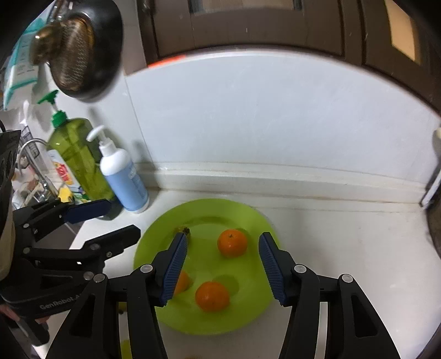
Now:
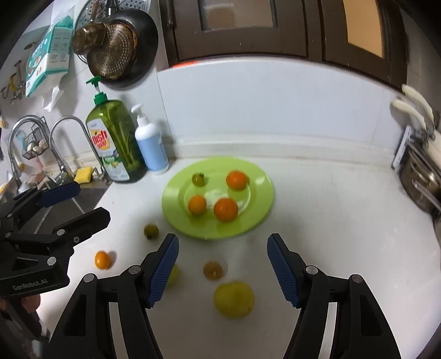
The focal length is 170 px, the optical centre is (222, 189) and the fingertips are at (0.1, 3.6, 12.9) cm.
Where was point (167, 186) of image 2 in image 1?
[147, 232]
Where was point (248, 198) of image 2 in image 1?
[247, 272]
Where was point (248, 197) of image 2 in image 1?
[247, 270]
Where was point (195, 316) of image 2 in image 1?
out of view
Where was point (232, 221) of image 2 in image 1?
[223, 311]
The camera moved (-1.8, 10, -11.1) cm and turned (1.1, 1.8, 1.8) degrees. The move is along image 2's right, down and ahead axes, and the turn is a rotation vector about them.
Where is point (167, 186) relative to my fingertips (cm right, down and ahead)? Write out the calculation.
In image 1: (147, 232)
Lens distortion: too large to triangulate
Depth ≈ 35.5 cm
Right of the camera ≈ -12.0 cm
Down from the camera ≈ -0.8 cm
From the fingertips = (right, down, depth) - fingertips = (-12.0, -0.8, 35.5) - (0.1, 3.6, 12.9) = (-12.1, -4.4, 22.6) cm
Would closing now pinch that exact spot? no
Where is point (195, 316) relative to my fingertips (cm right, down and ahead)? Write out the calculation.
In image 1: out of view, so can't triangulate
Depth ≈ 18.3 cm
Right of the camera ≈ -3.8 cm
Down from the camera ≈ 17.3 cm
From the fingertips = (right, down, depth) - fingertips = (-3.8, 17.3, 18.3) - (0.1, 3.6, 12.9) = (-3.9, 13.7, 5.4) cm
Would closing now pinch that exact spot? no
